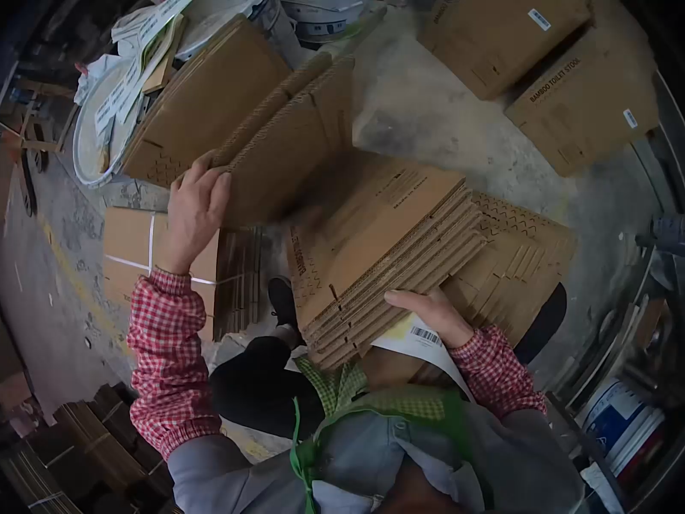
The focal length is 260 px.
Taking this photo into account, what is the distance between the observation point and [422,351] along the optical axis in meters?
0.321

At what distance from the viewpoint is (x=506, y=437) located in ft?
0.576

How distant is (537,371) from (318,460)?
1.066 m

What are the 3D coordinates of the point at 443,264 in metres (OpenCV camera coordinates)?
(0.138, 0.009, 0.339)

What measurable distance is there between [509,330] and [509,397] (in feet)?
0.391

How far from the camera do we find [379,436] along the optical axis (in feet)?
0.726

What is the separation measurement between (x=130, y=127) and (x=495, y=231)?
2.251 ft

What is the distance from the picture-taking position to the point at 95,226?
84.5cm

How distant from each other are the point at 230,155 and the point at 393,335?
0.324m

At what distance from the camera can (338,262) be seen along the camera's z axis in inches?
15.99

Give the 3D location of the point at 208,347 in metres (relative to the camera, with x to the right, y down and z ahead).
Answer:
(-0.510, 0.346, 0.869)

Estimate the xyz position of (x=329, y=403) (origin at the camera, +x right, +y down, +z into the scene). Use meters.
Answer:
(-0.023, 0.285, 0.456)

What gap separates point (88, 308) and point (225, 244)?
121.9 centimetres

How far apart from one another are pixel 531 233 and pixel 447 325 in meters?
0.246

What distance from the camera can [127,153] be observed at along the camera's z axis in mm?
322

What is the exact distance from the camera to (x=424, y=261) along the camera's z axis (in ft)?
1.117

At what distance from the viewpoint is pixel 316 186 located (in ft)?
2.441

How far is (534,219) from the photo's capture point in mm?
403
